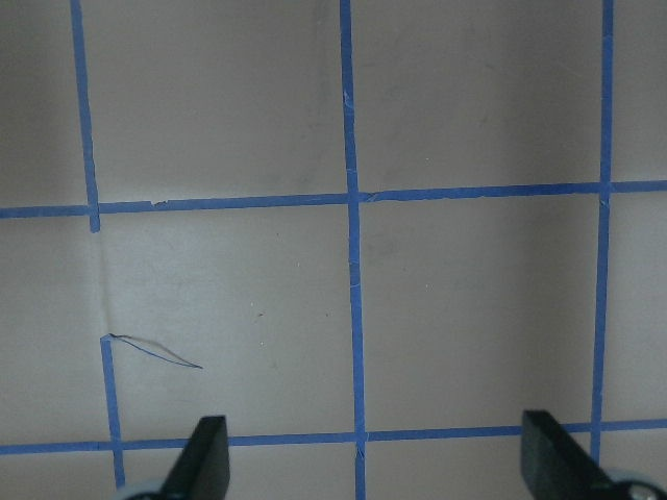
direct distance the spot at pixel (362, 172)–the spot at pixel (329, 457) (centimeters):
28.9
distance camera to the spot at pixel (362, 172) (centimeters):
45.2
the spot at pixel (593, 66) camera distance (centimeters):
44.1
